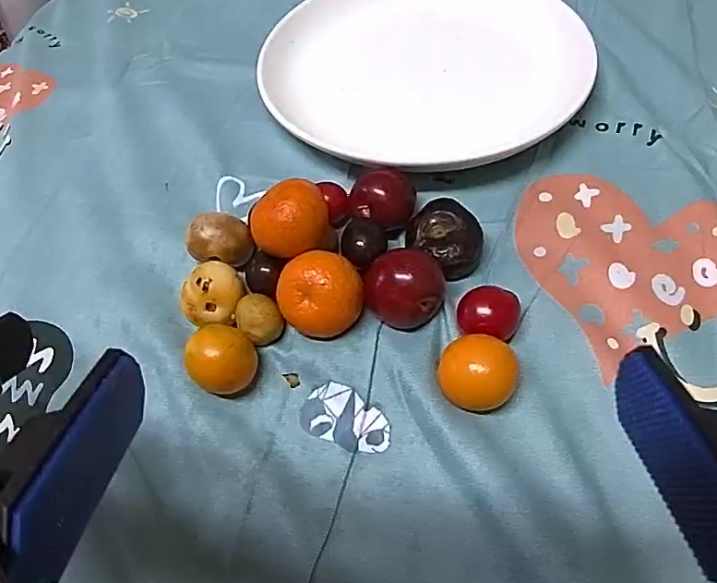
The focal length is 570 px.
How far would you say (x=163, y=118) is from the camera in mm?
424

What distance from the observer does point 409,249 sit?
0.977 ft

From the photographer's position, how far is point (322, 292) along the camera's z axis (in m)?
0.29

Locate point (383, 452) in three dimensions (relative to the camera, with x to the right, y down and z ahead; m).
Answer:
(0.012, 0.080, 0.275)

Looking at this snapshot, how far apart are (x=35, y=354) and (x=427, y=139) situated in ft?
0.97

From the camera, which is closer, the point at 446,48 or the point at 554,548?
the point at 554,548

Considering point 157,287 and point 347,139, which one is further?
point 347,139

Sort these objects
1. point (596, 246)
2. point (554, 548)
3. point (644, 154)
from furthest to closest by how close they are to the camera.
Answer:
point (644, 154) > point (596, 246) > point (554, 548)

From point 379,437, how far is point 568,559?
4.37 inches

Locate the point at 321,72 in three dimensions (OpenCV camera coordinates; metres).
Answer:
(-0.030, -0.172, 0.424)

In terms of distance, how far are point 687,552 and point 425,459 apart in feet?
0.45

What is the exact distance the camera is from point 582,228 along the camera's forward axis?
12.54 inches

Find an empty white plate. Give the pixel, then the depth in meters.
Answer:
(428, 66), 0.414 meters

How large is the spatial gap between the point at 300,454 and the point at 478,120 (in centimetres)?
25.0

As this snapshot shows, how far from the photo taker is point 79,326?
0.33m

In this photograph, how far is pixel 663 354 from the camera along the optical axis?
0.27 m

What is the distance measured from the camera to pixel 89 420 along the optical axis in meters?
0.09

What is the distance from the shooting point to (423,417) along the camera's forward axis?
278 mm
